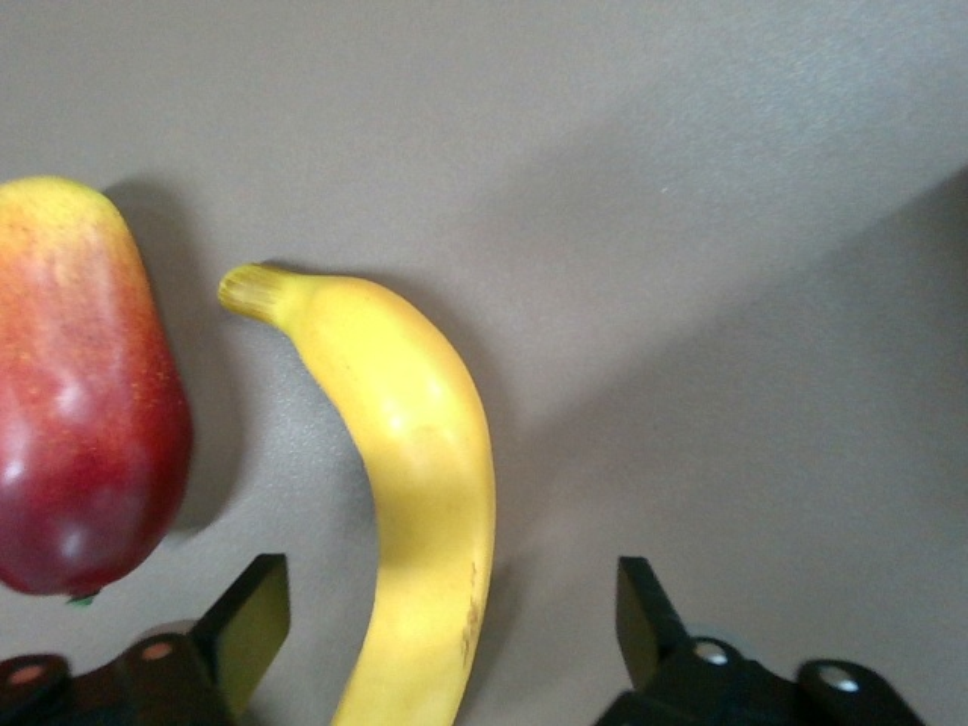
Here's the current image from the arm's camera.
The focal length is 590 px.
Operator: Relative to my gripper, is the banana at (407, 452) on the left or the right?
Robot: left
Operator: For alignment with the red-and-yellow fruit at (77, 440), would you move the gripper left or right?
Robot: left
